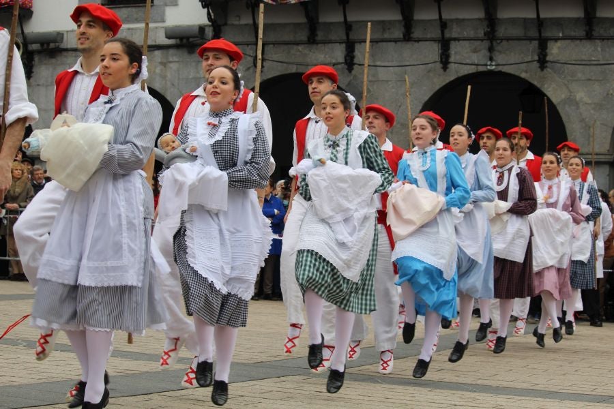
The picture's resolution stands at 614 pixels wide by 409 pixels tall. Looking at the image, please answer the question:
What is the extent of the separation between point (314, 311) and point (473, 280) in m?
2.63

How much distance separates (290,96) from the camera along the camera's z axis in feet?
80.1

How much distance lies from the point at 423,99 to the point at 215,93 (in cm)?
1351

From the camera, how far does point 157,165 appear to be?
24.6 meters

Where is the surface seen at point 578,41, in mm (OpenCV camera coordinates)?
(4659, -2800, 19000)

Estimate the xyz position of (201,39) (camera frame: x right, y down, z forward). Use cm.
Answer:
(-199, -311, 2094)

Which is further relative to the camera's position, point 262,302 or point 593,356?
point 262,302

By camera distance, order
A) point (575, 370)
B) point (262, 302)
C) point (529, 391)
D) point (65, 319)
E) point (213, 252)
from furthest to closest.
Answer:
point (262, 302), point (575, 370), point (529, 391), point (213, 252), point (65, 319)

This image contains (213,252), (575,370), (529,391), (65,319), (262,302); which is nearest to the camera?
(65,319)

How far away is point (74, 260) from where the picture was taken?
5.31 meters

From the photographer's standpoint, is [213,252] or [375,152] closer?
[213,252]

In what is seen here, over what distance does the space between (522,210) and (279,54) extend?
33.6 ft

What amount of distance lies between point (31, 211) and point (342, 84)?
14.8m

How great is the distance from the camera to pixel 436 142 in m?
9.10

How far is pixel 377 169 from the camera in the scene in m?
7.60

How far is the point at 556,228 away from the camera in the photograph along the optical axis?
12.5 meters

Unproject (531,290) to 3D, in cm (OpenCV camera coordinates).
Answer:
(224, 85, 1104)

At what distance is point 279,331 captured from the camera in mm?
11375

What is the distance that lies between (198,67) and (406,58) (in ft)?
13.1

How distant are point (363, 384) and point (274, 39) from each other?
45.0ft

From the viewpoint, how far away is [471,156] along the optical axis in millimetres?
10148

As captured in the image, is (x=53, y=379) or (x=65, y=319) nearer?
(x=65, y=319)

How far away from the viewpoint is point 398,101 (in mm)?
19906
